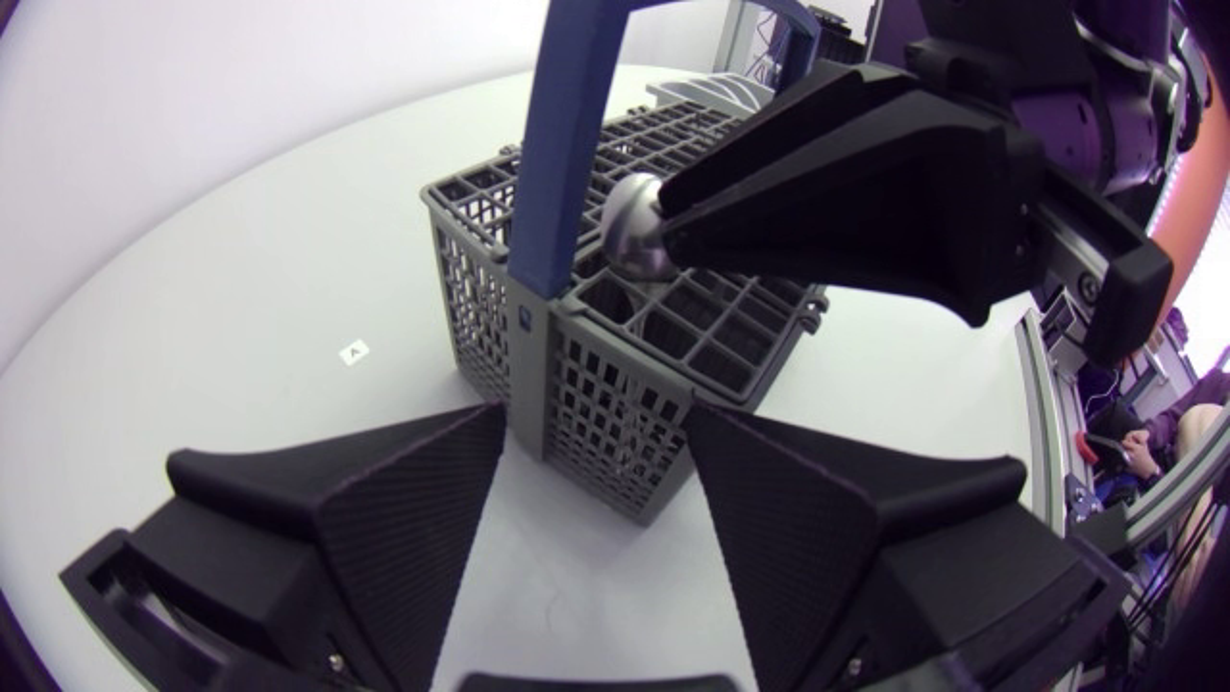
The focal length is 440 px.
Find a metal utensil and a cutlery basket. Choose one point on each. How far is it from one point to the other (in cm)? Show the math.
Metal utensil: pixel (631, 227), depth ≈ 12.5 cm
Cutlery basket: pixel (481, 289), depth ≈ 15.8 cm
Offset in the image plane ≈ 5.5 cm
Depth offset = 15.8 - 12.5 = 3.3 cm
Distance = √(offset in the image plane² + depth offset²) = √(5.5² + 3.3²) = 6.4 cm
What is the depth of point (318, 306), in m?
0.263
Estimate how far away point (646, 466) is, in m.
0.148
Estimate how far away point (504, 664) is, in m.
0.139
